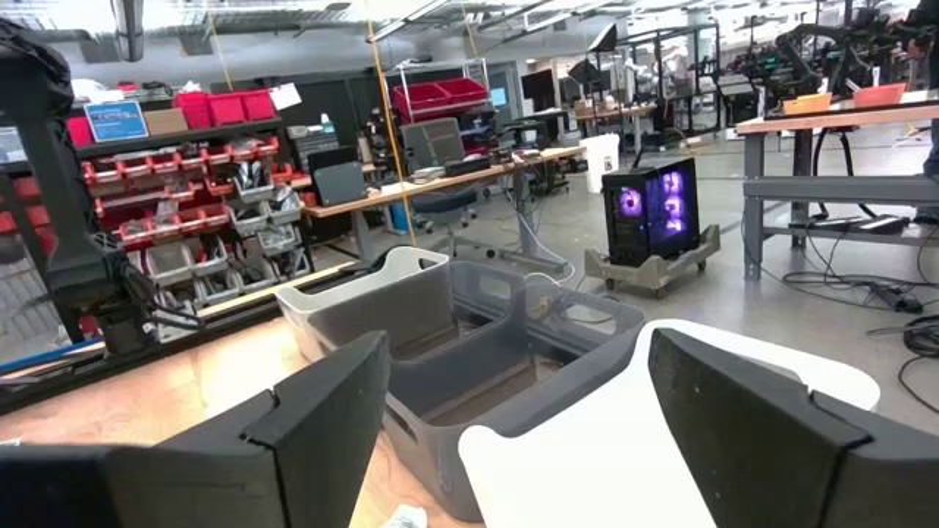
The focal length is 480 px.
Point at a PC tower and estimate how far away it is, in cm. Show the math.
Location: (650, 195)
Edge pixels: (648, 167), (656, 254)
Size in the image = sqrt((656 - 648)^2 + (254 - 167)^2) = 87 px
Actual size ≈ 42.2 cm
Distance from the camera = focal length * actual size / size in the image = 480 * 42.2 / 87 = 232.8 cm
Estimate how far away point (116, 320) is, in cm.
62.3
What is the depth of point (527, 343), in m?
0.482
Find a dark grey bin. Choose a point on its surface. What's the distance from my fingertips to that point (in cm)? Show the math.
Where the fingertips would meet: at (516, 347), depth ≈ 10.9 cm
Dark grey bin: at (506, 374), depth ≈ 47.5 cm
Ahead = object depth - fingertip depth = 47.5 - 10.9 = 36.6 cm
Right of the fingertips ≈ 2.6 cm
Down from the fingertips ≈ 9.0 cm
Distance = sqrt(ahead^2 + right^2 + down^2) = sqrt(36.6^2 + 2.6^2 + 9.0^2) = 37.8 cm
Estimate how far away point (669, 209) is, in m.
2.323
